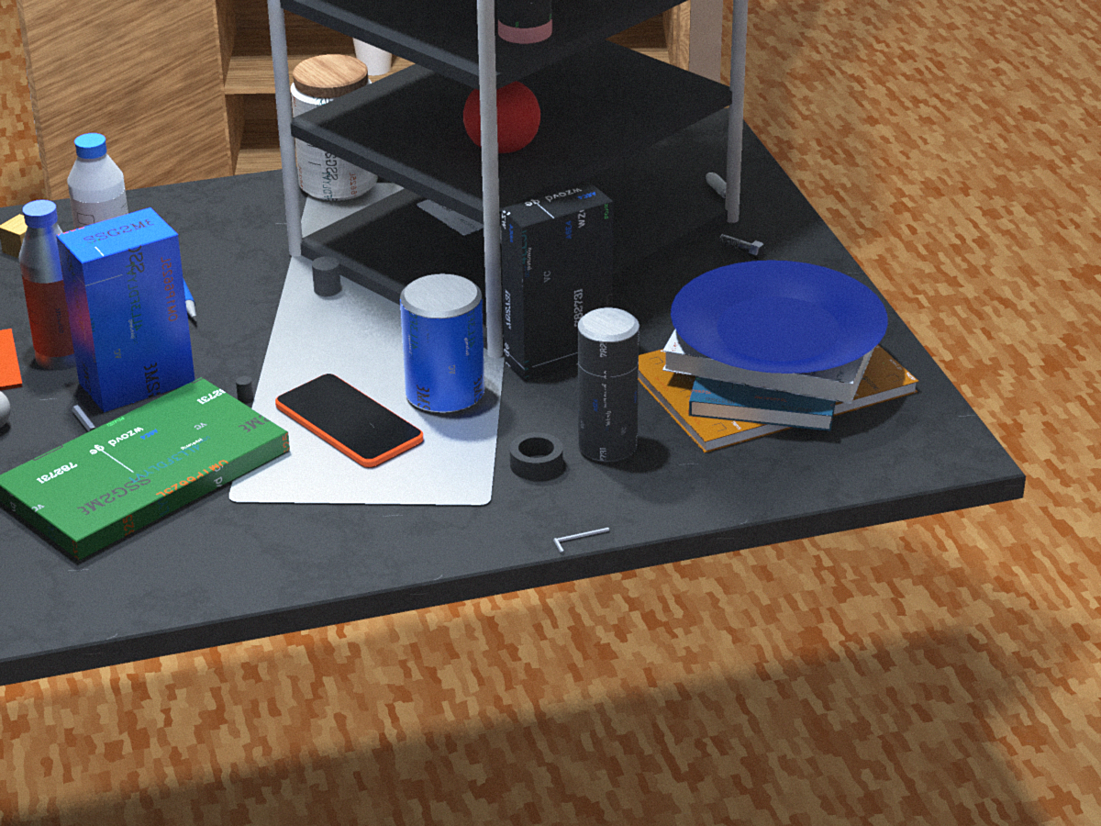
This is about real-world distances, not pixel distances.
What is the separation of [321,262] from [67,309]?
265 millimetres

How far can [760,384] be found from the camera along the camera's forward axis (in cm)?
202.6

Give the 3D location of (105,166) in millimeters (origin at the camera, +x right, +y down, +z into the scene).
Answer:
(-444, -246, 2217)

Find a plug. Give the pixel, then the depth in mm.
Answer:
(717, 184), 2389 mm

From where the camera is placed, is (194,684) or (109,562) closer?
(109,562)

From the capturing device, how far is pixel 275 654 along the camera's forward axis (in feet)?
10.02

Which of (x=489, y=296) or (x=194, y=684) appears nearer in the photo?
(x=489, y=296)

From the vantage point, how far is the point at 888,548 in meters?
3.24

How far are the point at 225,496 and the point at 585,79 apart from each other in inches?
24.56

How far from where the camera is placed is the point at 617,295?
222.0 cm

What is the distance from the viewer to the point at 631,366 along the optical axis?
6.334ft

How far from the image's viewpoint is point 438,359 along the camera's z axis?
2.01 meters

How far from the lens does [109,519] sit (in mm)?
1879

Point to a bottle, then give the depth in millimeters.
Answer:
(45, 287), 2065 millimeters

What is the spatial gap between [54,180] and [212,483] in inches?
65.51

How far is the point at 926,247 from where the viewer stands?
3.96 meters

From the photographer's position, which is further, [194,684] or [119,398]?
[194,684]

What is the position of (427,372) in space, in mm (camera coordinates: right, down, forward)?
(-112, -37, 2018)

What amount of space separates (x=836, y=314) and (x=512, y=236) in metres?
0.32
